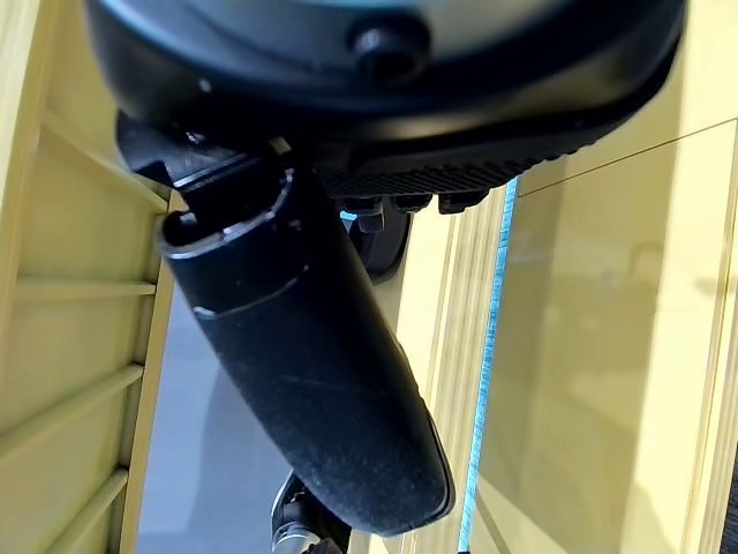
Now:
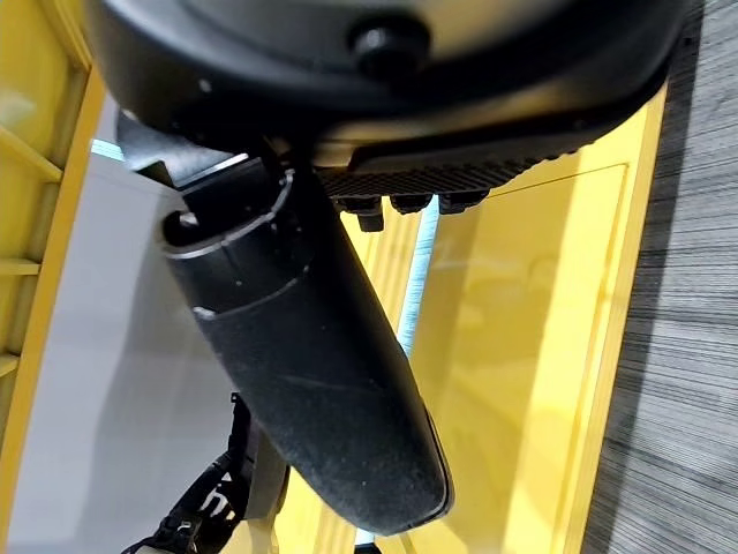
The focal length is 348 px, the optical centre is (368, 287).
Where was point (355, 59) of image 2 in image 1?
on the gripper
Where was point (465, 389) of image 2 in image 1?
[560, 392]
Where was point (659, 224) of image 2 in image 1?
out of view
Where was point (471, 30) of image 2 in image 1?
on the gripper
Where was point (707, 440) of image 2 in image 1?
out of view
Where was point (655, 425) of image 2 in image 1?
out of view
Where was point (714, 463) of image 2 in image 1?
out of view
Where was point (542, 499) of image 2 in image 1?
[664, 514]
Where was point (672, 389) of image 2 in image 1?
out of view
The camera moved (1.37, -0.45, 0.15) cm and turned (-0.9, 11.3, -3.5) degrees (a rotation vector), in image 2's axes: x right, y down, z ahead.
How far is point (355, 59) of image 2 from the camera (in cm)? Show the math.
Match in image 1: it moves with the camera, so can't triangulate
Estimated depth ≈ 4.4 cm
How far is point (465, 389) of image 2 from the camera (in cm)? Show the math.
Match in image 1: (560, 392)
Lens distortion: small
Without the rotation = (560, 392) rotated by (0.9, -11.3, 3.5) degrees = (472, 387)
Shift in x = 472 − 465 = 7 px, too small to triangulate
Estimated depth ≈ 67.3 cm
